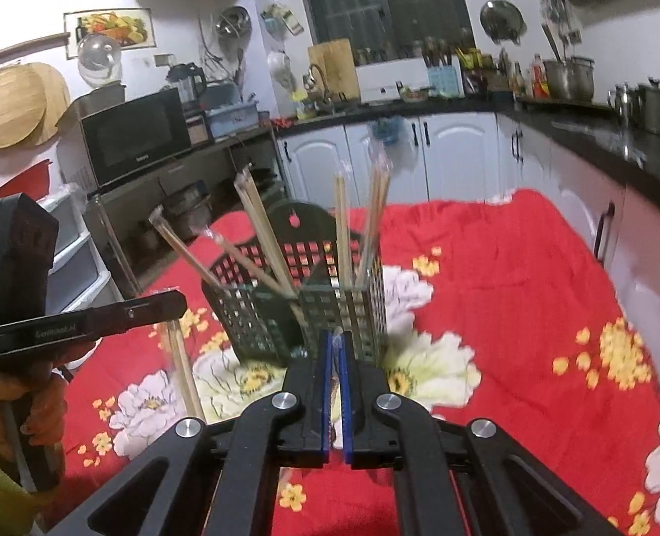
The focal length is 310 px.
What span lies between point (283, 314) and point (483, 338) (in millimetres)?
209

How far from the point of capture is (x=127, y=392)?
321 mm

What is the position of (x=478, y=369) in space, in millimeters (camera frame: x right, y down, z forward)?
(143, 99, 260)

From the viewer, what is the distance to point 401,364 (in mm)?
294

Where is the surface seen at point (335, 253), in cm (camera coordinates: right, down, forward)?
(0.6, -1.6, 32.1)

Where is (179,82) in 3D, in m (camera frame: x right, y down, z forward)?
(-0.700, -0.859, 1.103)

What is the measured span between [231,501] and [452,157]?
5.496 feet

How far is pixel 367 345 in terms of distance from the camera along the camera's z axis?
0.283 meters

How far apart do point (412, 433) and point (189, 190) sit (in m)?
1.363

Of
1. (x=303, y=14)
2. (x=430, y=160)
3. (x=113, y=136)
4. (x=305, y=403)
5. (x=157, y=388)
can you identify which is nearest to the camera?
(x=305, y=403)

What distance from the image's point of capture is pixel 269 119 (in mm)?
1764

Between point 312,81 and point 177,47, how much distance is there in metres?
0.887

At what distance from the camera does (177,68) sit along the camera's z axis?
105.6 centimetres

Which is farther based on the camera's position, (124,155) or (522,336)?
(124,155)

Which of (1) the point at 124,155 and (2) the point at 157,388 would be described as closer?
(2) the point at 157,388

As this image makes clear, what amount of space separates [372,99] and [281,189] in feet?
3.062

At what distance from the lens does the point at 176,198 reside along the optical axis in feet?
3.915

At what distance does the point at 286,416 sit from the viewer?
0.074m

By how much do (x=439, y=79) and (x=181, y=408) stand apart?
213.1cm

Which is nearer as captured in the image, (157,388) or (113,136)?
(157,388)

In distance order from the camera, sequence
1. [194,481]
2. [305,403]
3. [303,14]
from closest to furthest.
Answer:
[194,481], [305,403], [303,14]

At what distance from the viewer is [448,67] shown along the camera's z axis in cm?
158.6

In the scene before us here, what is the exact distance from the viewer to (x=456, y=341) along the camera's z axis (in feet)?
0.970
